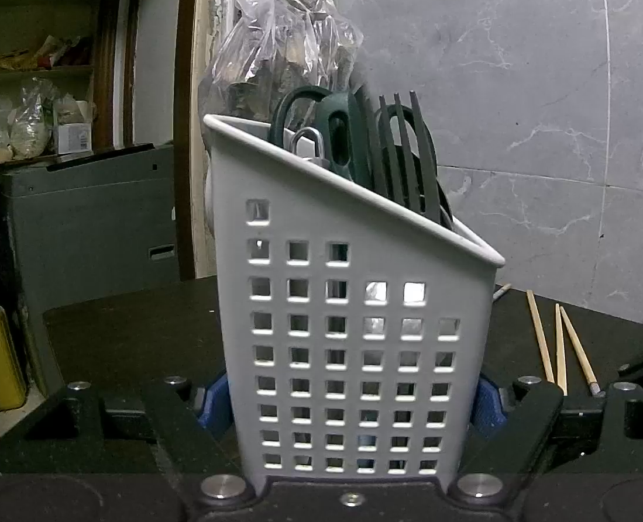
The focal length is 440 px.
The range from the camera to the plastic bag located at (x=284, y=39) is 49 cm.
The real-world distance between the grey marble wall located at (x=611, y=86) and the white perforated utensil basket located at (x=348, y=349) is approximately 45 cm.
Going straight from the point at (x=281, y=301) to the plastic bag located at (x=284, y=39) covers 48 cm.
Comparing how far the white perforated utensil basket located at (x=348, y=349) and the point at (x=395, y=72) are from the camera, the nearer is the white perforated utensil basket located at (x=348, y=349).
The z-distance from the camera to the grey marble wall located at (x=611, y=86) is 36 cm.
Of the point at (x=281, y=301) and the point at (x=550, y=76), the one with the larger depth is the point at (x=550, y=76).
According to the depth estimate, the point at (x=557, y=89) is 41 cm from the camera.
